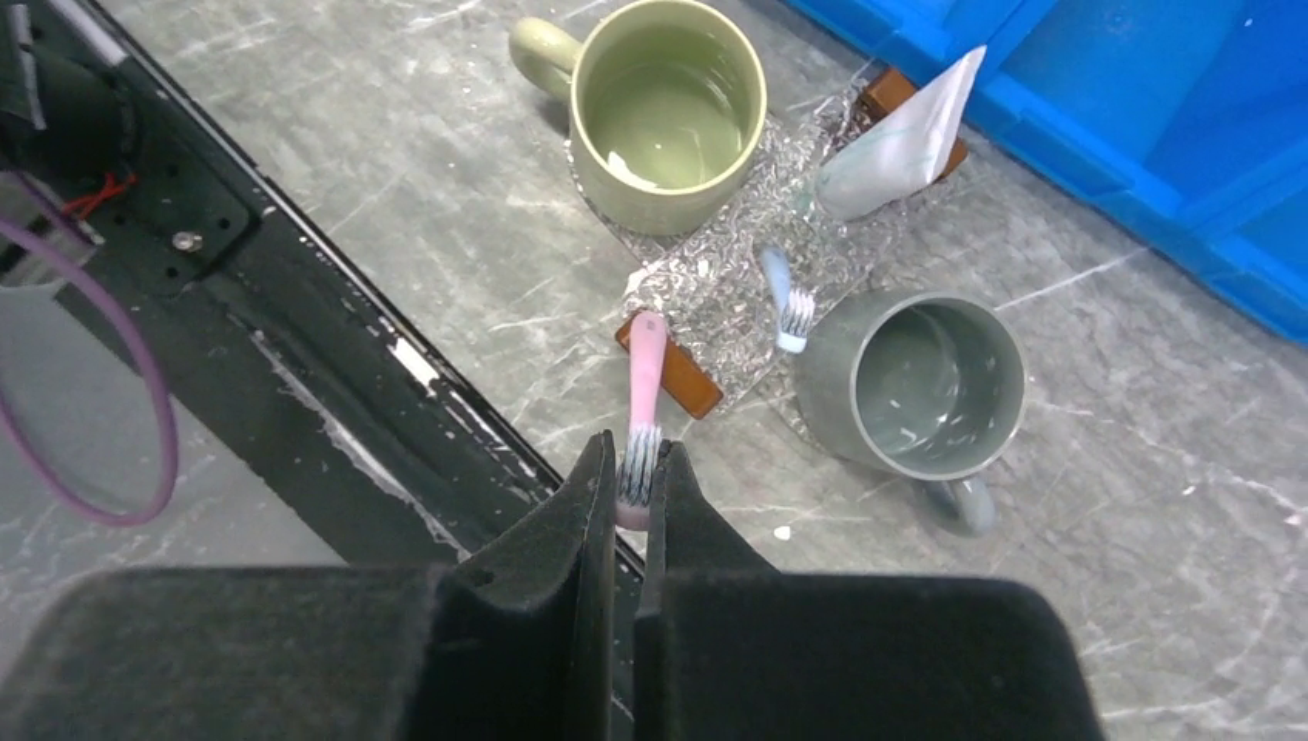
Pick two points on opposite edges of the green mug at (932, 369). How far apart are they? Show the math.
Physical span ~ 9.4 cm
Opposite edges: (879, 468), (972, 299)
Span in the image = sqrt((972 - 879)**2 + (468 - 299)**2) = 193 px
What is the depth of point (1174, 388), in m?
0.421
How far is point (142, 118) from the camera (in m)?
0.370
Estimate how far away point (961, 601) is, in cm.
3.2
